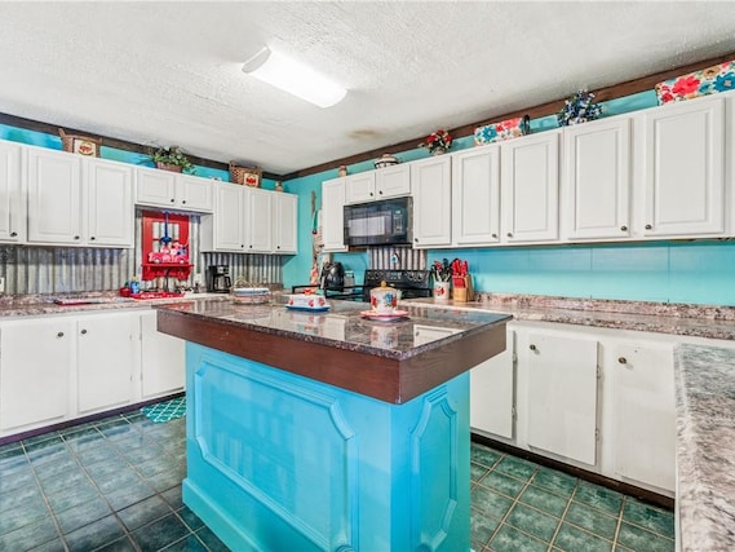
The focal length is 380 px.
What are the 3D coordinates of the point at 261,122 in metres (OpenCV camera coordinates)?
(-0.91, -1.32, 3.21)

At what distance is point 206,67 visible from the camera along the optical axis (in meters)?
2.33

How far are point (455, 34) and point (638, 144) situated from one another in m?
1.30

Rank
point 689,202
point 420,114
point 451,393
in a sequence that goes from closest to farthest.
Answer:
point 451,393
point 689,202
point 420,114

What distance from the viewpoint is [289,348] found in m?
1.28

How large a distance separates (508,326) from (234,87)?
2512 millimetres

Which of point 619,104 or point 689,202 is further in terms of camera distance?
point 619,104

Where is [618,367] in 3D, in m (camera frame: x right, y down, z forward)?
(1.41, 0.52, 2.17)

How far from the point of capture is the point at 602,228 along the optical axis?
2.46 m

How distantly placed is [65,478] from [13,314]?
4.06 ft

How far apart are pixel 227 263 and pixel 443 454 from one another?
12.6 feet

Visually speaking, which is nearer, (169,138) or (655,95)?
(655,95)

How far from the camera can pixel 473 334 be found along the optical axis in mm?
1293

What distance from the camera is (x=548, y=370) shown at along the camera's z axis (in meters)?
2.41

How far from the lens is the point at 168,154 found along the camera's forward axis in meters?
3.75

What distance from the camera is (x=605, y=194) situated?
2453 mm

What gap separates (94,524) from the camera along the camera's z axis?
1834mm

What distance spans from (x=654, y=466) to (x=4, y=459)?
3953mm

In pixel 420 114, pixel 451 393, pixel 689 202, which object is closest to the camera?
pixel 451 393

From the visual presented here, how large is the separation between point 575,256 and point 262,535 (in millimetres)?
2664

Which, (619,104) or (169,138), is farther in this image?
(169,138)

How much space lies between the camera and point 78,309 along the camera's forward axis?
2.90 m

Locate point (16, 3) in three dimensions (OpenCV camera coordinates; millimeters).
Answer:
(-1675, -1298, 1740)
